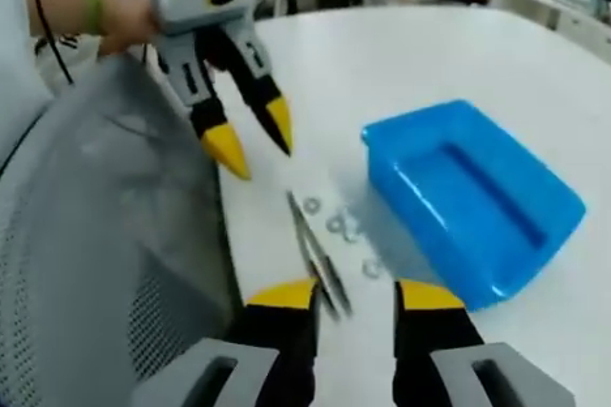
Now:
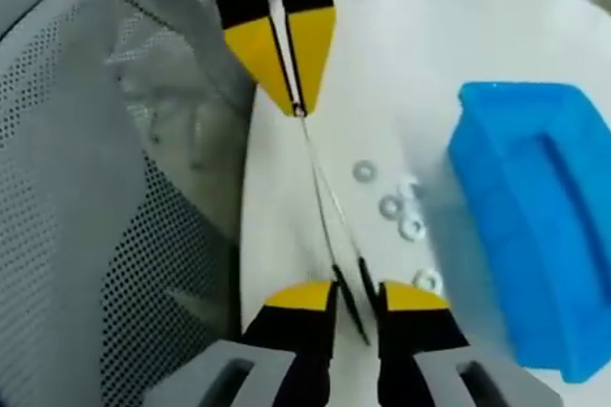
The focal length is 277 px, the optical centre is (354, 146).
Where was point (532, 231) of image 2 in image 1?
[429, 209]
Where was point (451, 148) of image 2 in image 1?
[370, 173]
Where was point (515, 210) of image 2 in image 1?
[415, 199]
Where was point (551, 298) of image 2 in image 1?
[457, 247]
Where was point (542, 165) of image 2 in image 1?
[449, 167]
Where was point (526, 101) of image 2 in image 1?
[419, 124]
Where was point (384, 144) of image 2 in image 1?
[321, 182]
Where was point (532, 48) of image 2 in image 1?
[434, 76]
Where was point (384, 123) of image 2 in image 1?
[319, 167]
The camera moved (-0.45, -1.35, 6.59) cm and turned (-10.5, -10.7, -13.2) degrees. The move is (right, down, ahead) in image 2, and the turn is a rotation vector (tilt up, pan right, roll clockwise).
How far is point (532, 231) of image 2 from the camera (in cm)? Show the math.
In image 1: (429, 209)
Lens distortion: too large to triangulate
Estimated depth ≈ 9.7 cm
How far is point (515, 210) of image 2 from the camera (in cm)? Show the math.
In image 1: (415, 199)
Lens distortion: too large to triangulate
Estimated depth ≈ 10.9 cm
